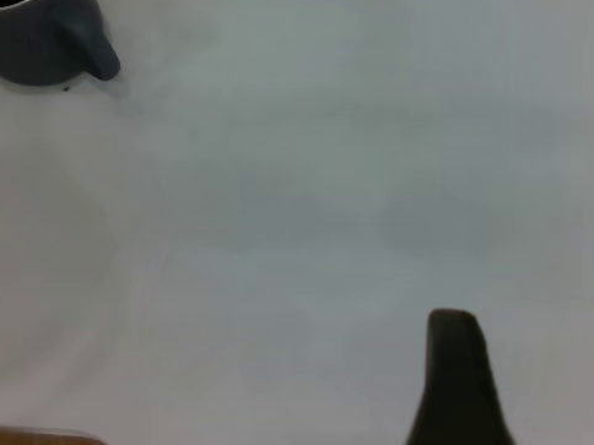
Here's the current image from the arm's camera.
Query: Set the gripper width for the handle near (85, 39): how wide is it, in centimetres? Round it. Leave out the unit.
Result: 3
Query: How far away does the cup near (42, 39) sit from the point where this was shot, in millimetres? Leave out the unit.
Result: 538
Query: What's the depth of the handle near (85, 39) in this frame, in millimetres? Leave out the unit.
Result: 547
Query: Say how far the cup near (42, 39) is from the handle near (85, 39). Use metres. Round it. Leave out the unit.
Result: 0.03
